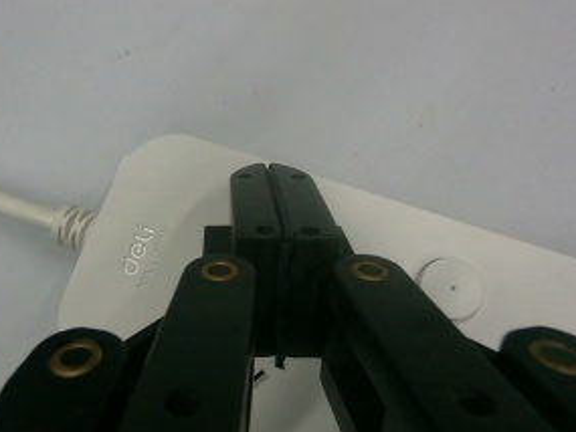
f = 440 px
In this picture, how far from the camera is the spot at <112, 289>?
Answer:
It's 0.103 m away.
From this vantage point, how far off is the spot at <552, 108>?
Answer:
That's 0.152 m.
Is it the spot at <544, 13> or the spot at <437, 217> that's farther from the camera?
Answer:
I'd go with the spot at <544, 13>.
